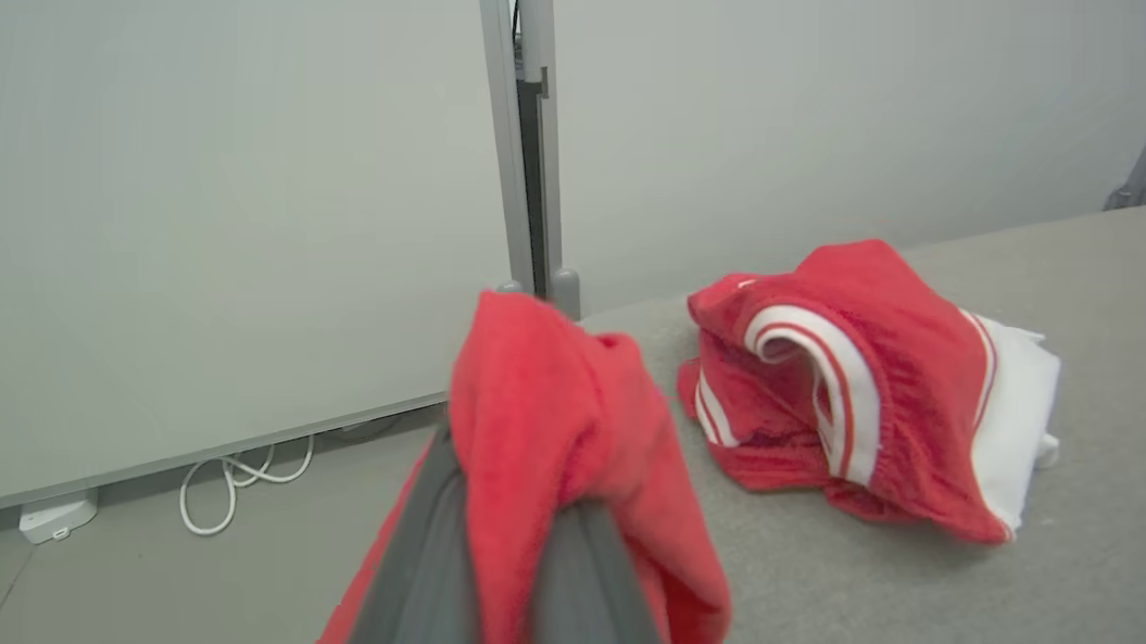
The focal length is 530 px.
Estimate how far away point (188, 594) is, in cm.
66.1
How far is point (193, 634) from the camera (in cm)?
61.6
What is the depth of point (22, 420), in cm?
66.1
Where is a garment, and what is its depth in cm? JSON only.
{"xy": [865, 393], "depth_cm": 21.4}
